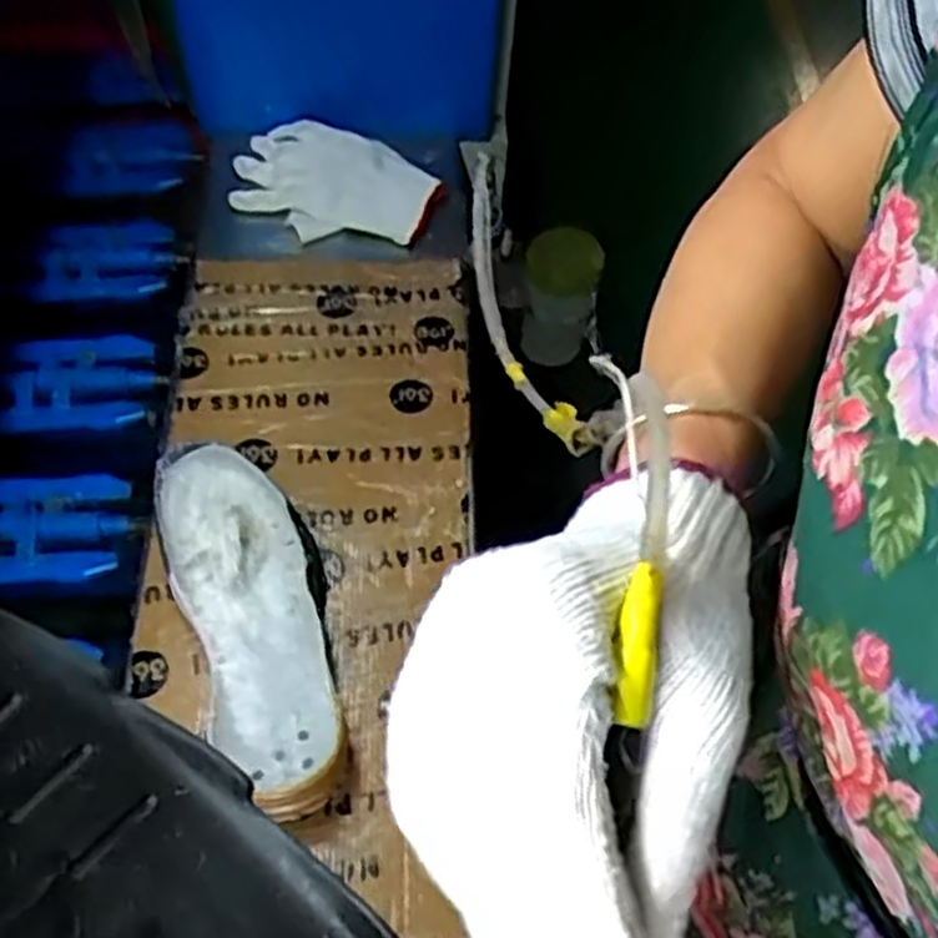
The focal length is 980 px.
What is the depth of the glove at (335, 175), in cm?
92.6
